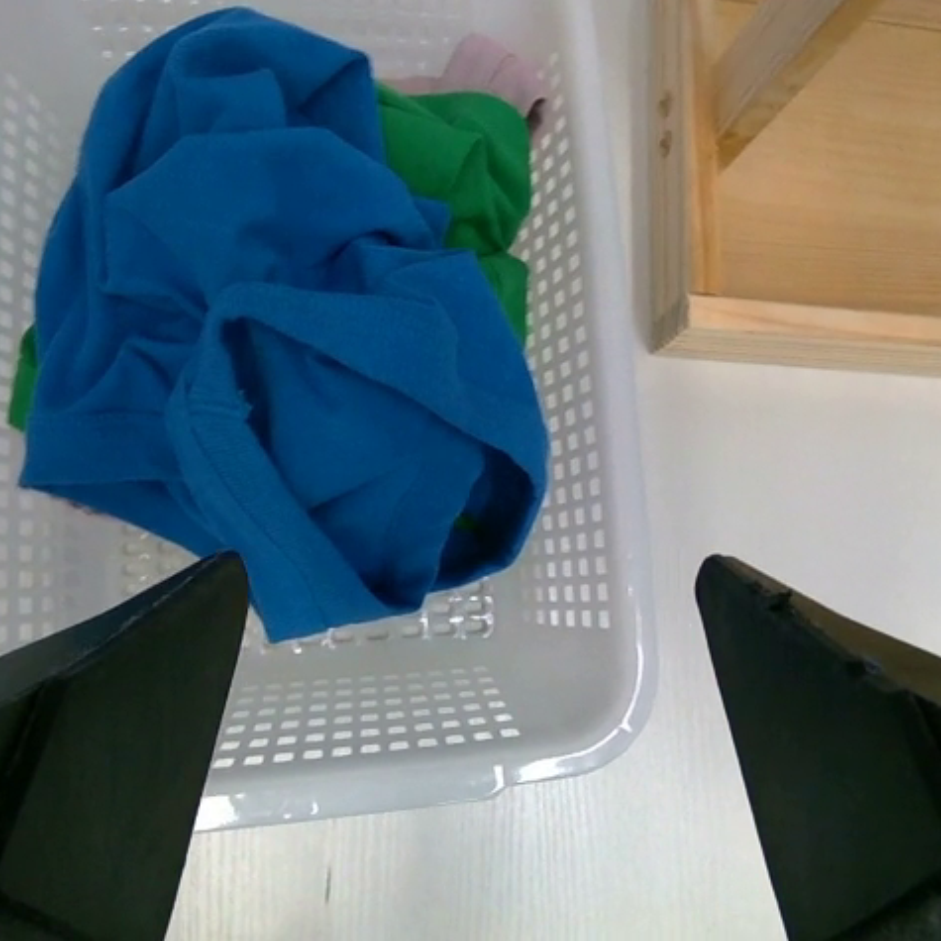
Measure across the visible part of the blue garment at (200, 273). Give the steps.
Actual size ≈ 20.7 cm
Edge pixels: (106, 85), (371, 616)
Size in the image = √((371 − 106)² + (616 − 85)²) = 593 px
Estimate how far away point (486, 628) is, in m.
0.375
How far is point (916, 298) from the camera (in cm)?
44.2
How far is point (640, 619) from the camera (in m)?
0.288
